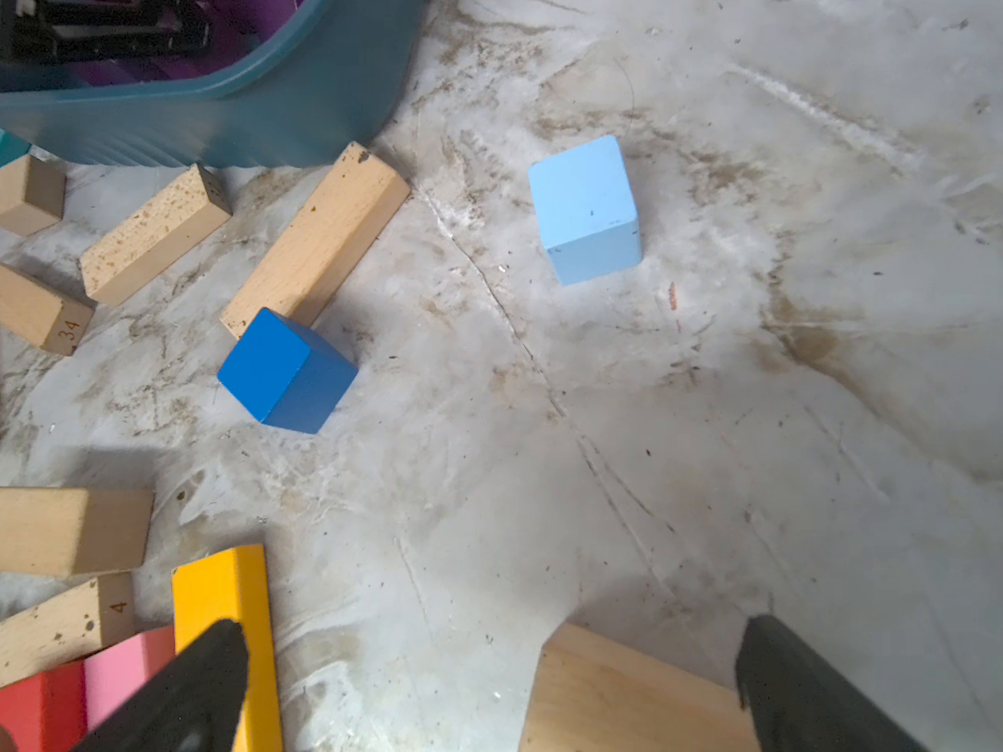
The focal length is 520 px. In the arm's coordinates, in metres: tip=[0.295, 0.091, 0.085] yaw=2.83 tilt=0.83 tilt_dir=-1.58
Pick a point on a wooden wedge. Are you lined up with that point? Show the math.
Wooden wedge: pixel (630, 707)
Where the gripper would land if lowered vertically: (570, 603)
Offset right in the image ≈ 0.019 m
Offset up in the image ≈ -0.017 m
Image right, in the arm's axes = (cos(yaw), sin(yaw)) = (cos(2.83), sin(2.83)) = (-0.952, 0.307)
Image up, in the arm's axes = (-sin(yaw), cos(yaw)) = (-0.307, -0.952)
Move = offset right × image right + offset up × image up = 0.019 × (-0.952, 0.307) + (-0.017) × (-0.307, -0.952) = (-0.013, 0.022) m
Goal = tip + move = (0.295, 0.091) + (-0.013, 0.022) = (0.282, 0.113) m
Length of the move = √((-0.013)² + 0.022²) = 0.026 m
Lined up (within 0.02 m)? 0.026 ≥ 0.02, so no
